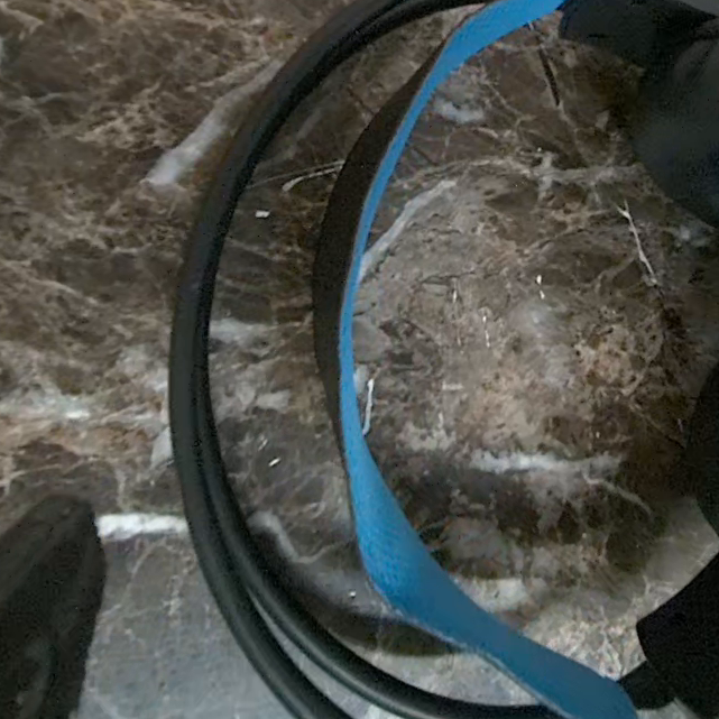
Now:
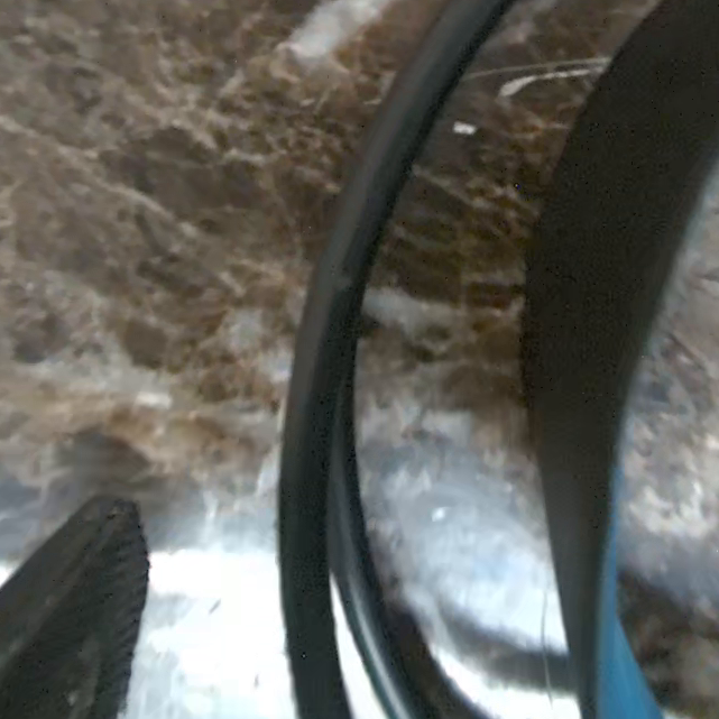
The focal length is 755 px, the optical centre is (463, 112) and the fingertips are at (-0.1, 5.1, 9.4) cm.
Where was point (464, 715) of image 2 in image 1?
[309, 594]
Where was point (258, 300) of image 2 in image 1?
[141, 339]
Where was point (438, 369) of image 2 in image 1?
[263, 365]
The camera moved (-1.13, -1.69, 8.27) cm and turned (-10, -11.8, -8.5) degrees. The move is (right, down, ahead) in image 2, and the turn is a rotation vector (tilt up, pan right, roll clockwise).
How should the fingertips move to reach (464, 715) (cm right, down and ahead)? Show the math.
Match in image 1: (309, 594)
Lens distortion: small
Corrected for the turn = (309, 594) rotated by (10, 11.8, 8.5) degrees = (420, 403)
Parallax in y = 403 - 715 = -312 px
Pixels from centre = 403 - 112 = 291 px
Depth = (focal length * move down - pixels from centre * move ahead) / parallax = (755 * (-1.69) - 291 * 8.27) / (-312) = (-1275.95 - 2406.57) / (-312) = -3682.52 / (-312) = 11.8 cm
Right of the camera: about 0.0 cm
Down from the camera: about 8.8 cm
From the fingertips = (right, down, depth) - fingertips = (0.0, 8.8, 11.8) - (-0.1, 5.1, 9.4) = (0.1, 3.7, 2.4) cm
Would closing now pinch that exact spot? no
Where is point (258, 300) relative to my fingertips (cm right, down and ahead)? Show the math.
Match in image 1: (141, 339)
Lens distortion: small
Corrected for the turn = (141, 339) rotated by (10, 11.8, 8.5) degrees = (301, 157)
Parallax in y = 157 - 300 = -143 px
Pixels from centre = 157 - 112 = 45 px
Depth = (focal length * move down - pixels from centre * move ahead) / parallax = (755 * (-1.69) - 45 * 8.27) / (-143) = (-1275.95 - 372.15) / (-143) = -1648.1 / (-143) = 11.5 cm
Right of the camera: about -3.1 cm
Down from the camera: about 2.7 cm
From the fingertips = (right, down, depth) - fingertips = (-3.1, 2.7, 11.5) - (-0.1, 5.1, 9.4) = (-3.0, -2.4, 2.1) cm
Would closing now pinch that exact spot? no
